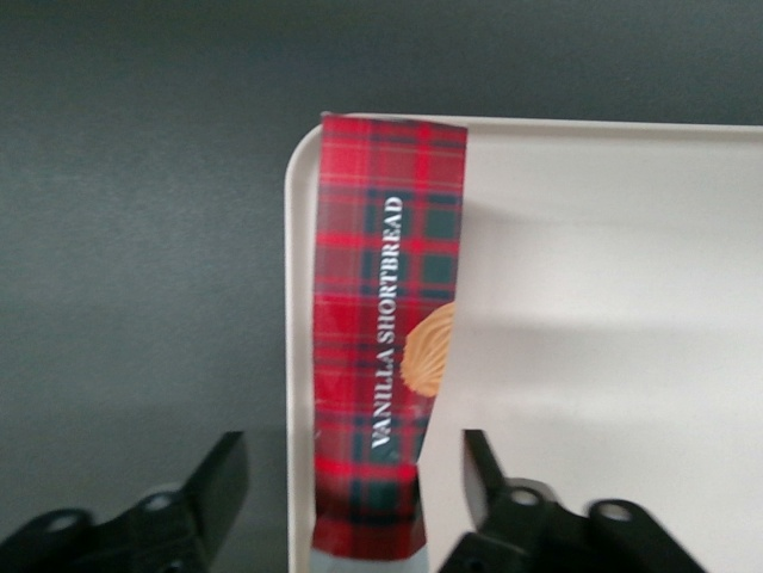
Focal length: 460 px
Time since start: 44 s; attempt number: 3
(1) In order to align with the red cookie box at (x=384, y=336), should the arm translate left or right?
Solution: Right.
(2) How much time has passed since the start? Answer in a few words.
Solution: 44 s
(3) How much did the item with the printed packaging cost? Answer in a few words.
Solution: Can't tell from the photo
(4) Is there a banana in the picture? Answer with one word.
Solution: No
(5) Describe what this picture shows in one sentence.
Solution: A red tartan package of vanilla shortbread lies along the left side of a white tray on a dark grey surface, with two black gripper fingers at the bottom.
